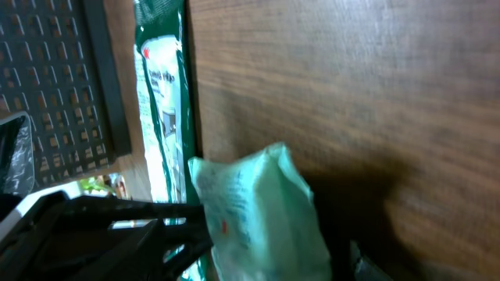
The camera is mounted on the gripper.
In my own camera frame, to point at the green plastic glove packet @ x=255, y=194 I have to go up.
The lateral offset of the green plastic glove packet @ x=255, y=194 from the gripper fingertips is 3 mm right.
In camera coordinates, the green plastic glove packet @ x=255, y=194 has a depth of 85 mm.
